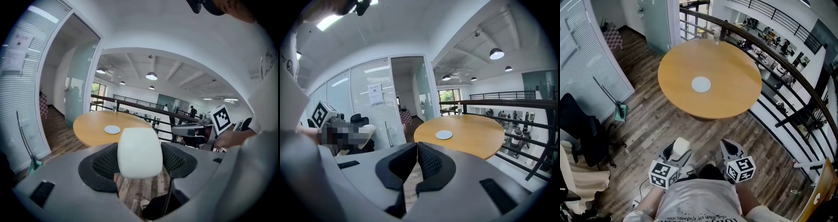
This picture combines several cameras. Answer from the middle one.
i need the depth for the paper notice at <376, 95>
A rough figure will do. around 1.3 m
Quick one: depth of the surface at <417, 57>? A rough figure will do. around 1.5 m
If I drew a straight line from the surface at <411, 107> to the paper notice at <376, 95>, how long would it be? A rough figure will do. around 3.3 m
